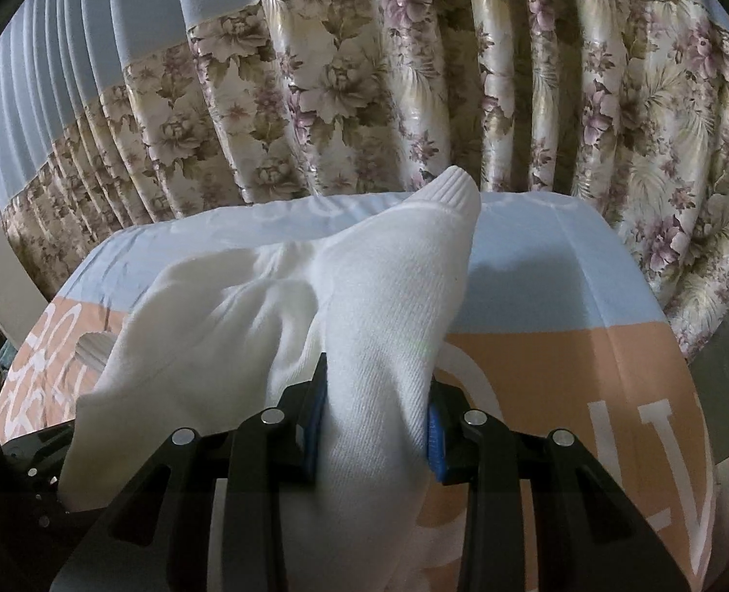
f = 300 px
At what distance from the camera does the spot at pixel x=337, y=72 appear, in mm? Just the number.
437
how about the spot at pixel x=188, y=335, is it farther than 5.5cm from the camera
Yes.
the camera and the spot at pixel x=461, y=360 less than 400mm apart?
Yes.
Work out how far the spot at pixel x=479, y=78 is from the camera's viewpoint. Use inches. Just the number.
15.9
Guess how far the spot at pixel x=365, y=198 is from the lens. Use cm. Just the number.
39.6
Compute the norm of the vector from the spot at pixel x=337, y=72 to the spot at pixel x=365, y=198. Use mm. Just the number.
283
